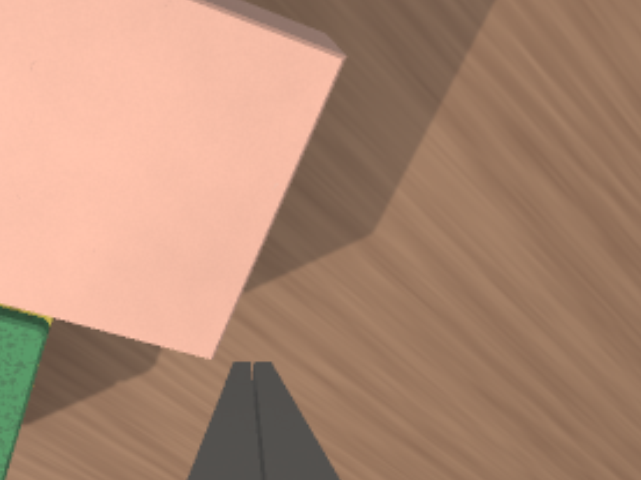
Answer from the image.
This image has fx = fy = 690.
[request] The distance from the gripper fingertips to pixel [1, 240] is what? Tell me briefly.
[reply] The Euclidean distance from the gripper fingertips to pixel [1, 240] is 0.070 metres.
